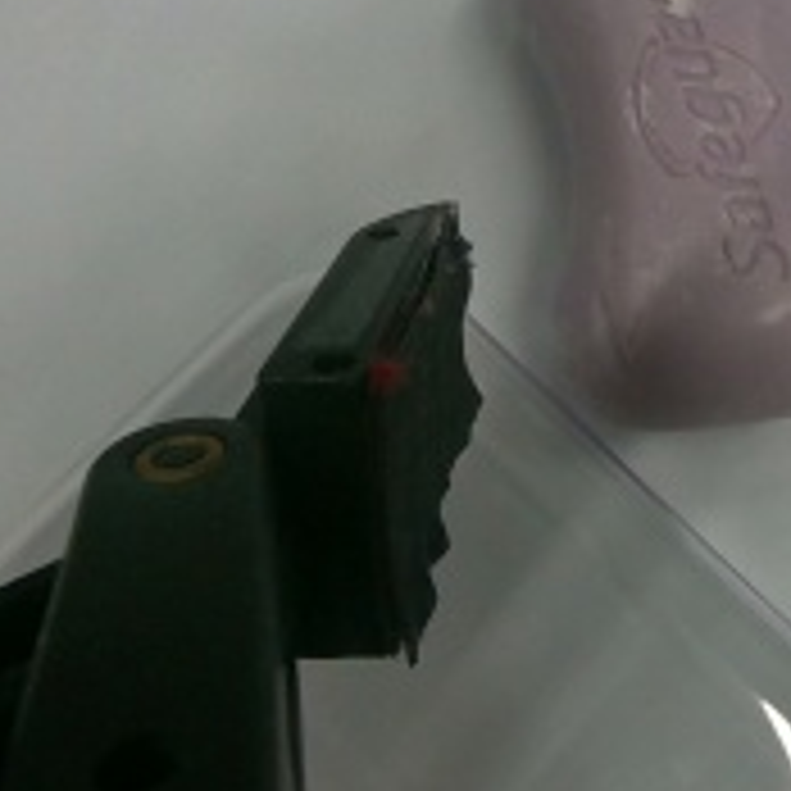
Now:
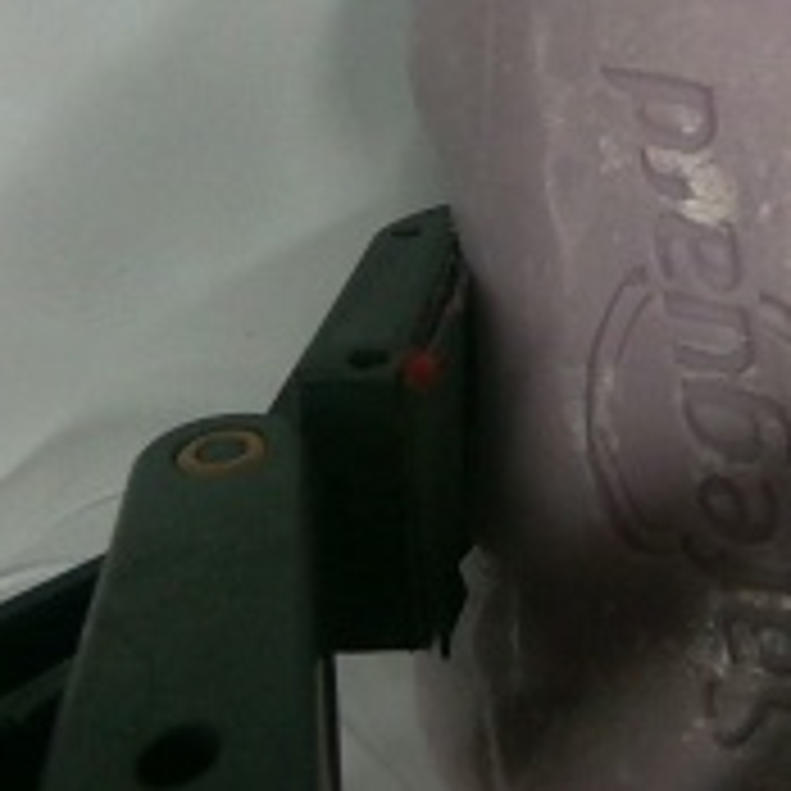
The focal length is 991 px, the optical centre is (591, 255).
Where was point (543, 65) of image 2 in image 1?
out of view
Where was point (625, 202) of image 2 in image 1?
[640, 5]
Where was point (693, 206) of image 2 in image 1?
[673, 8]
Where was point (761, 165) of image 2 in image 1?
out of view
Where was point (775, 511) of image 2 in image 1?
[738, 144]
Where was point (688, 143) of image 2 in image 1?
out of view
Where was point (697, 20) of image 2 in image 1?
out of view
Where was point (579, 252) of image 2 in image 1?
[621, 31]
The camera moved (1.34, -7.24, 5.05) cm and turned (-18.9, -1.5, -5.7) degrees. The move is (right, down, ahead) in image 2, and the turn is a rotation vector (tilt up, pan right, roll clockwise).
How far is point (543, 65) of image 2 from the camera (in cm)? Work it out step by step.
In image 1: out of view, so can't triangulate
Depth by eye ≈ 6.7 cm
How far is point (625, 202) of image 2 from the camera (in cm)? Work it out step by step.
In image 1: (640, 5)
Lens distortion: small
Corrected for the turn = (640, 5) rotated by (18.9, 1.5, 5.7) degrees = (723, -381)
Shift in y = -381 - 202 = -583 px
Pixels from centre = -381 - 255 = -636 px
Depth = (focal length * move down - pixels from centre * move ahead) / shift = (991 * (-7.24) - (-636) * 5.05) / (-583) = (-7174.84 - (-3211.8)) / (-583) = -3963.04 / (-583) = 6.8 cm
